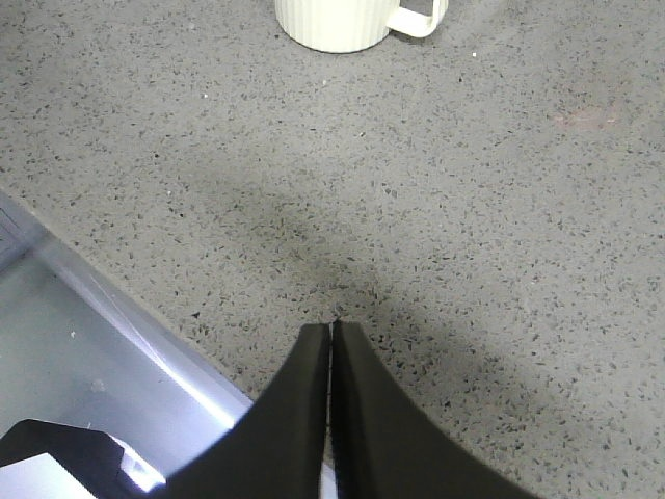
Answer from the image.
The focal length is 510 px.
(1) How much distance separates the camera from the surface at x=424, y=159? Report lengths in cm. A rough figure will do.
Solution: Somewhere near 27cm.
(2) Calculate the distance from the surface at x=259, y=130 to the surface at x=208, y=467. Report lengths in cm. A rough figure will do.
Solution: Around 23cm.
(3) Tell me the distance between the surface at x=270, y=67 and the surface at x=655, y=96. Report lengths in cm. A rough figure will do.
Solution: I'd say 23cm.
(4) Determine the distance from the surface at x=138, y=231 to the surface at x=348, y=69. Report lengths in cm. A rough figure will do.
Solution: Around 15cm.
(5) What's the camera's distance to the surface at x=259, y=130? Report lengths in cm. A rough figure will do.
Solution: 28cm, roughly.
(6) Which one is more in the foreground, the surface at x=348, y=69 or the surface at x=208, y=467?
Solution: The closer one is the surface at x=208, y=467.
(7) How much further from the camera does the surface at x=655, y=96 appear to be than the surface at x=138, y=231? Report lengths in cm. A rough figure will do.
Solution: Estimated 6cm.
